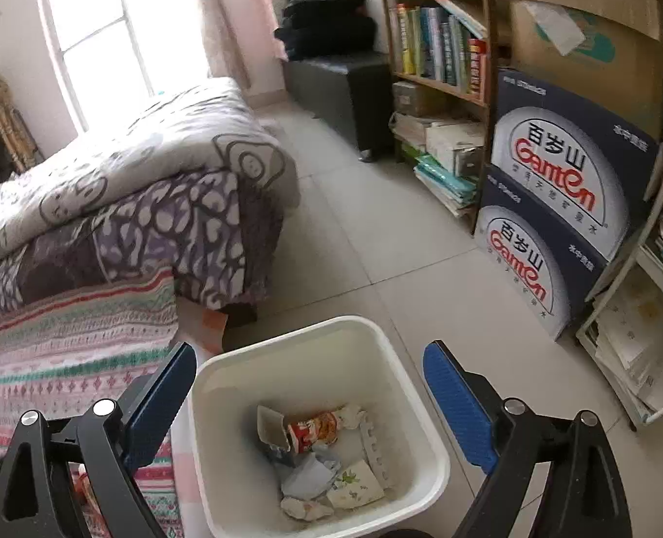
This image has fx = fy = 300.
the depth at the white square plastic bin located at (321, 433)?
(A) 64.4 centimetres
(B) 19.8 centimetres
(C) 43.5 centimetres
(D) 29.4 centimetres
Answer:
C
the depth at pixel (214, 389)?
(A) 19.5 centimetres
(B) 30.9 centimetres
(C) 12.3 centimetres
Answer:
B
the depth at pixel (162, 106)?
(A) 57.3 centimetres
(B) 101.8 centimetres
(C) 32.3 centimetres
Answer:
B
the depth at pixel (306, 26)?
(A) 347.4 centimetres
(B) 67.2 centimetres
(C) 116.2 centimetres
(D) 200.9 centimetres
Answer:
C
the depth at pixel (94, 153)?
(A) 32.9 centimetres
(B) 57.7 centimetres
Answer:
B
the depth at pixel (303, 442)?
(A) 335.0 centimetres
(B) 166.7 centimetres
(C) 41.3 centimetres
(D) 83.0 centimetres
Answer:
C
